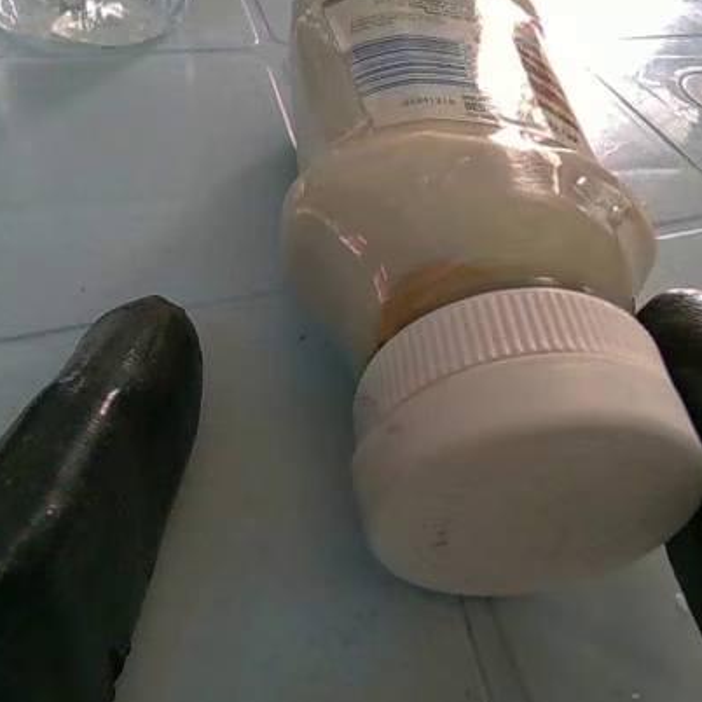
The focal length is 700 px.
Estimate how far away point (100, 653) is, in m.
0.069
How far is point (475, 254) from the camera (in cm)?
8.3
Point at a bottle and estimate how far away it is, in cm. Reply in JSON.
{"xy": [463, 245], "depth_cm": 8.3}
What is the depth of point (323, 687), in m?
0.078
